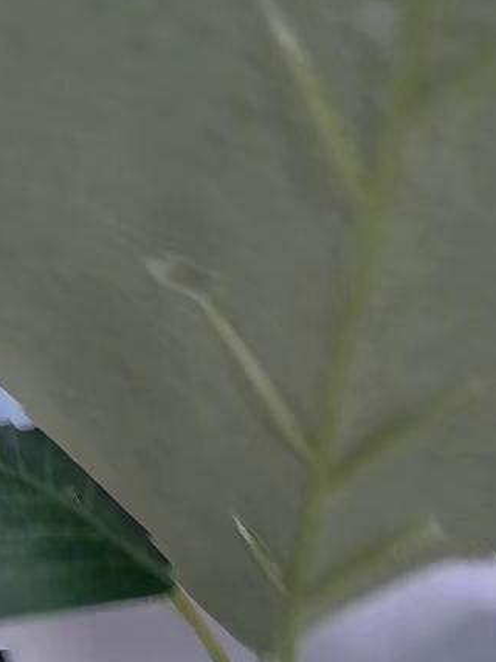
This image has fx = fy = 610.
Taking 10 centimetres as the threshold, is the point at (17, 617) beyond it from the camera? no
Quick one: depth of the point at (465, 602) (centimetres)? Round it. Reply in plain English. Seen from the camera, the point at (465, 602) lies at a depth of 11 centimetres.
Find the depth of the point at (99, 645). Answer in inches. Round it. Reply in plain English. The point at (99, 645) appears at a camera distance of 5 inches.
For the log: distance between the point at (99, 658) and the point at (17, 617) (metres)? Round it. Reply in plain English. A straight line from the point at (99, 658) to the point at (17, 617) would be 0.04 metres long.
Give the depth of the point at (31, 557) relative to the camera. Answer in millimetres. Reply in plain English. The camera is separated from the point at (31, 557) by 87 millimetres.
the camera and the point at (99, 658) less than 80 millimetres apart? no
